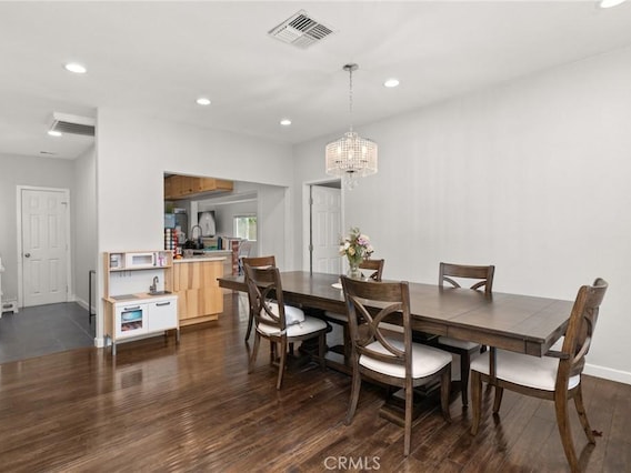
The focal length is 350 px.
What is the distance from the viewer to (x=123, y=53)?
2.80 m

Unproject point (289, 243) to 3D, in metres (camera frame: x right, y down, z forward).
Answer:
(-0.45, 0.12, 5.96)

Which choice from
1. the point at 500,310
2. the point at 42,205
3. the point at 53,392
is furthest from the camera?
the point at 42,205

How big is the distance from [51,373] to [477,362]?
351 cm

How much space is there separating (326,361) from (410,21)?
2.80 metres

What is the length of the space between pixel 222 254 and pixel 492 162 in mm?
5444

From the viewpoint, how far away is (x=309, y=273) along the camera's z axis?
154 inches

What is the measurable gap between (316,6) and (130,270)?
343 cm

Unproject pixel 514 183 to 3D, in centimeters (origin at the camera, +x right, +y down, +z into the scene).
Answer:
(196, -52, 350)

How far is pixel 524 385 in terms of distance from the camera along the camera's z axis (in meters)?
1.94

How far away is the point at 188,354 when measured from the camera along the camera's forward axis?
3621 millimetres

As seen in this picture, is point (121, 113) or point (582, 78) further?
point (121, 113)

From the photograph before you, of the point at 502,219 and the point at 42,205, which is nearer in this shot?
the point at 502,219

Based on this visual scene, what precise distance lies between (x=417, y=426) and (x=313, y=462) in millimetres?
747

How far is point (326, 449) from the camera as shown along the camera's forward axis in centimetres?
203

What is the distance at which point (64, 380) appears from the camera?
2975mm

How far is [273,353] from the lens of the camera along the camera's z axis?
3400 millimetres

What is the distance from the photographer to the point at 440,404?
2.50 metres

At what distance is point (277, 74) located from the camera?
3260 millimetres

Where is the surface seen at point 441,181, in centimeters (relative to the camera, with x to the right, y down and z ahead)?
(145, -63, 407)

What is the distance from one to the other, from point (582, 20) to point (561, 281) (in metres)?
2.08

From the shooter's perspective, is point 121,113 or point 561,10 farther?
point 121,113

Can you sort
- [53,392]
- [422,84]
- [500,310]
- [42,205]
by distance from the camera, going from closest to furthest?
[500,310]
[53,392]
[422,84]
[42,205]
